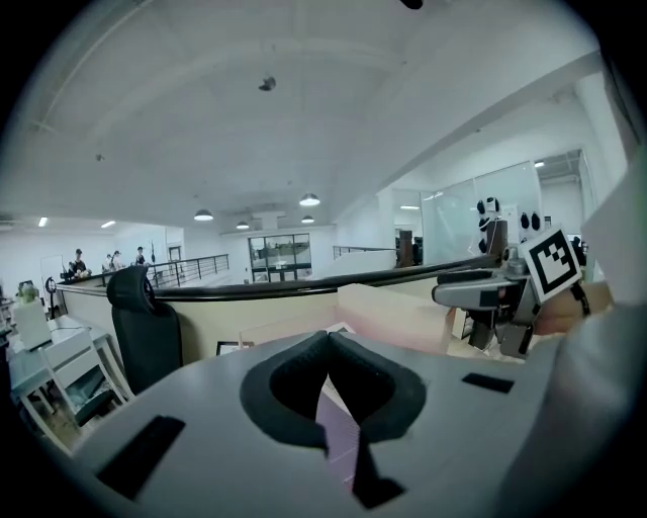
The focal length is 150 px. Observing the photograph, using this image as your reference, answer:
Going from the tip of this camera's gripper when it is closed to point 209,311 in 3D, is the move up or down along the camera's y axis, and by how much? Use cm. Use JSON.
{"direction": "down", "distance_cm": 16.2}

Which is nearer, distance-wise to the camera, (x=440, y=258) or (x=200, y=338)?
(x=200, y=338)

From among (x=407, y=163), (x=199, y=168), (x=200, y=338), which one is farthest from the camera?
(x=199, y=168)

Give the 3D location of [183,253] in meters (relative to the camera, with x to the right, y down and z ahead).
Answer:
(-5.107, -0.122, 4.292)

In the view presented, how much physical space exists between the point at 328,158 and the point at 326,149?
1.245ft

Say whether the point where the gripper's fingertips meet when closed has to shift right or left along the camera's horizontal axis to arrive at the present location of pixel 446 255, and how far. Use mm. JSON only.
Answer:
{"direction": "right", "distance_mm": 3180}

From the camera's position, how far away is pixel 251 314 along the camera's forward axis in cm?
52.9

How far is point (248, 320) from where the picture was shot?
0.527m

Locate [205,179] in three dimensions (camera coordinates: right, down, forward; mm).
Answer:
(-3501, -2247, 3478)

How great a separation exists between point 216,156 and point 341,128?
2947mm

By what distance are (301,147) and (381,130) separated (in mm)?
1919

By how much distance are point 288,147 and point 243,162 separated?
1.286 meters

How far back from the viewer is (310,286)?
23.77 inches

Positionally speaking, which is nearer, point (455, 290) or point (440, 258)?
point (455, 290)

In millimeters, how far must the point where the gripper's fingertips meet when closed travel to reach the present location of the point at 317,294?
471

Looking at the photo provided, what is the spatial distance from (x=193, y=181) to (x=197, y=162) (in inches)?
36.66

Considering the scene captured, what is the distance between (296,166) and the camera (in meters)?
3.908

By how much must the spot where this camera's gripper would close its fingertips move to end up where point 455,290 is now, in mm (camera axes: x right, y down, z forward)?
(135, -16, 28)

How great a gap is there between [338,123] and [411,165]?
72.57 inches

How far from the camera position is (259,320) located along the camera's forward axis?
1.748 ft

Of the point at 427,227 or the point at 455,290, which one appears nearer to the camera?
the point at 455,290

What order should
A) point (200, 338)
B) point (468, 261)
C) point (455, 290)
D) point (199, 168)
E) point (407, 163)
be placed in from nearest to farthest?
point (455, 290)
point (200, 338)
point (468, 261)
point (407, 163)
point (199, 168)

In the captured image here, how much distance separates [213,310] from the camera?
504 mm

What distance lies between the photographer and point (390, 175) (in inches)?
87.77

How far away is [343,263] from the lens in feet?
7.438

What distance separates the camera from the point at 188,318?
48.0cm

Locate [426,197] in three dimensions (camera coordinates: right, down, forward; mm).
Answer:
(2671, -1586, 3529)
